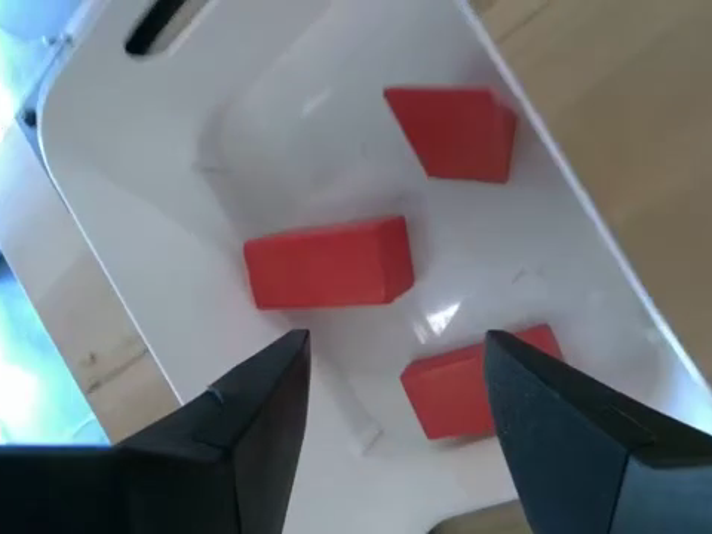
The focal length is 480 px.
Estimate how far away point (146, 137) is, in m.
0.194
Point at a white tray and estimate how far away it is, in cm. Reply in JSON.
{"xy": [220, 141], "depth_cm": 22.7}
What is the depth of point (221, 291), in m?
0.192
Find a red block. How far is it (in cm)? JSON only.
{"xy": [330, 266], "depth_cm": 18.3}
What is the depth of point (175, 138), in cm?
21.0
